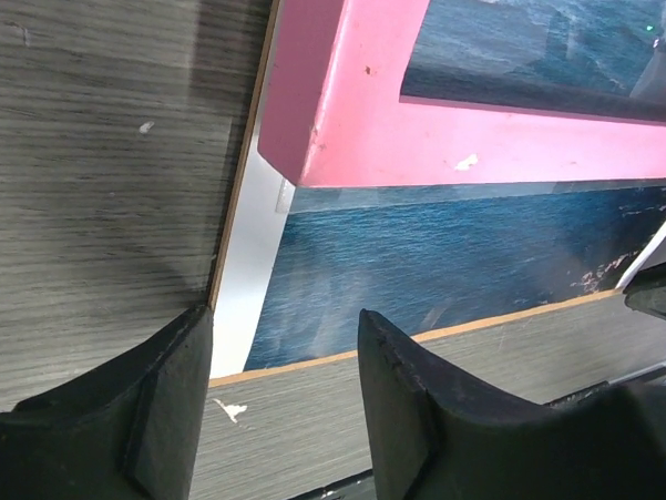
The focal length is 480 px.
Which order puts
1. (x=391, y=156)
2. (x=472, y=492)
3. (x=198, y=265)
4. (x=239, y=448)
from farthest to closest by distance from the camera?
(x=239, y=448) → (x=198, y=265) → (x=391, y=156) → (x=472, y=492)

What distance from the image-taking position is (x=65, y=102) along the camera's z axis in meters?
0.095

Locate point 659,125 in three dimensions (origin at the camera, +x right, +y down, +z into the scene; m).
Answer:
(0.115, -0.044, 0.179)

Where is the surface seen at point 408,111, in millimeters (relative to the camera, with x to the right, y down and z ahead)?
(16, -30, 105)

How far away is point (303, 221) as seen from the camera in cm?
14.7

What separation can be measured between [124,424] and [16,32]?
0.241 ft

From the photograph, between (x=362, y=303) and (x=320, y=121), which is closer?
(x=320, y=121)

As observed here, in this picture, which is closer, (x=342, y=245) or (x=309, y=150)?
(x=309, y=150)

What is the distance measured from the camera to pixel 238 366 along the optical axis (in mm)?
175

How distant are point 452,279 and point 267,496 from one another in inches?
6.21

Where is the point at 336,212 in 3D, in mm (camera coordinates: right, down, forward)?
(1, -12, 152)

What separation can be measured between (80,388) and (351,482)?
0.900 feet

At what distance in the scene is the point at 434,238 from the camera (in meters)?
0.188

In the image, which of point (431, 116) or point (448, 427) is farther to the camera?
point (431, 116)

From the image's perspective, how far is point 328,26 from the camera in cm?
8.7

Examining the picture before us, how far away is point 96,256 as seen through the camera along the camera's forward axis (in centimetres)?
11.9

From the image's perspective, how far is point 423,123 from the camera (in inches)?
4.34

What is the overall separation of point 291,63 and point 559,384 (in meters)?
0.407

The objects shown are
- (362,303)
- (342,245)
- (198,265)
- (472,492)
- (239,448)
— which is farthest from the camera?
(239,448)

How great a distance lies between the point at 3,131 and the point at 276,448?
0.190m

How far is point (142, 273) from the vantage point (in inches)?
5.11

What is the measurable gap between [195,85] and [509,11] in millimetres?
93

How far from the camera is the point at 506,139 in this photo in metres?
0.131
